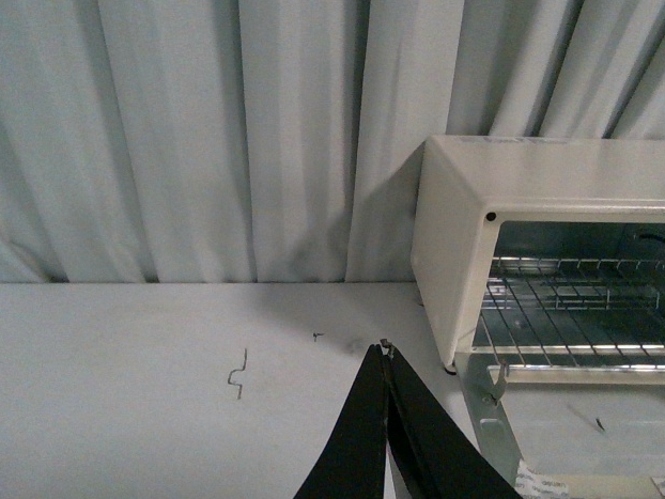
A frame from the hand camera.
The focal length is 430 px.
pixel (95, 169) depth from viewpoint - 0.474 m.
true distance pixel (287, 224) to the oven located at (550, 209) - 0.295 m.
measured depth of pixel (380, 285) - 0.577 m.
